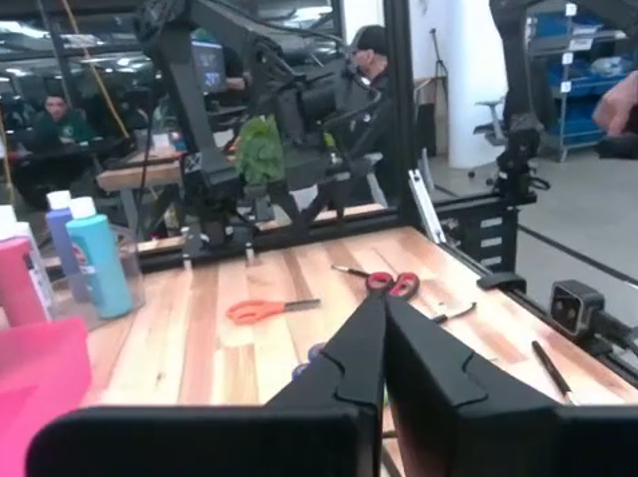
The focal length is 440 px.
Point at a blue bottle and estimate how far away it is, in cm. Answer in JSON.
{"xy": [91, 234], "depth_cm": 57.0}
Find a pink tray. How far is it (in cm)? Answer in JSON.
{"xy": [4, 378], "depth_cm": 47.8}
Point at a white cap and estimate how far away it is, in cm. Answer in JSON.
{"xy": [82, 205], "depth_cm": 57.9}
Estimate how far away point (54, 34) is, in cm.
367.6
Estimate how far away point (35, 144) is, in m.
3.458
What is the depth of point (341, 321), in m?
0.540
